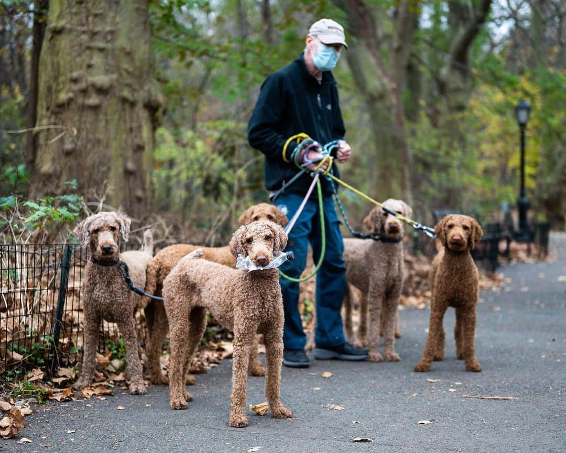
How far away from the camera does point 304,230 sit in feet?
18.4

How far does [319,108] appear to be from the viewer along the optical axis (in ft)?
19.5

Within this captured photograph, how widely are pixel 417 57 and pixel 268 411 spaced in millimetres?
17085

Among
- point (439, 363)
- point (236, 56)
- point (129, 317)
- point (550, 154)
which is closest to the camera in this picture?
point (129, 317)

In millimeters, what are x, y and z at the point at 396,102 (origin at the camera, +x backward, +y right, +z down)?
(-14297, 2465, -2687)

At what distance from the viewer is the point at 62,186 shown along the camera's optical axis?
716 centimetres

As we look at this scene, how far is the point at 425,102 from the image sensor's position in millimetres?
22062

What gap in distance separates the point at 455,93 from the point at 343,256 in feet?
47.5

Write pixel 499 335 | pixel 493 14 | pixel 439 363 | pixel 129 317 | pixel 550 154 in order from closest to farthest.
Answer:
pixel 129 317
pixel 439 363
pixel 499 335
pixel 493 14
pixel 550 154

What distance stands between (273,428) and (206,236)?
4.60 meters

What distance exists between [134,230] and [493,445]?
4.41 metres

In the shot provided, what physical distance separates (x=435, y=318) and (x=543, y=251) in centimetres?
1269

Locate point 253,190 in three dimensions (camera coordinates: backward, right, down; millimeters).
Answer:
(-11438, -506, -619)

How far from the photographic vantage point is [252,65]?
10.5 metres

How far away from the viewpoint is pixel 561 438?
3641mm

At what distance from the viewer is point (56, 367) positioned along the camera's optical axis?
16.2 ft

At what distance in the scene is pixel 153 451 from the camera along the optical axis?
11.6 feet

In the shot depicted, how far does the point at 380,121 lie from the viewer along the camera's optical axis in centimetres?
1420

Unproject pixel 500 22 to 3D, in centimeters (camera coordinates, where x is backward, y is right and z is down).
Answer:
(-1922, 636, -595)

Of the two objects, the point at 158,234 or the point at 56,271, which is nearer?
the point at 56,271

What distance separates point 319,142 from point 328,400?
2.33 m

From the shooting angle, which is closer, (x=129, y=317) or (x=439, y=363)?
(x=129, y=317)

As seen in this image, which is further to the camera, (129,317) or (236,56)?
(236,56)
